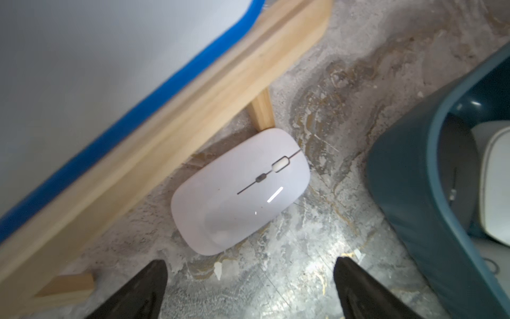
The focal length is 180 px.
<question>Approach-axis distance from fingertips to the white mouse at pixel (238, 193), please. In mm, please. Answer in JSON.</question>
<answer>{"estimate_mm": 38}</answer>
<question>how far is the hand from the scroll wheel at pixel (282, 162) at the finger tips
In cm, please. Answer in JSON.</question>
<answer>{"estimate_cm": 6.5}</answer>
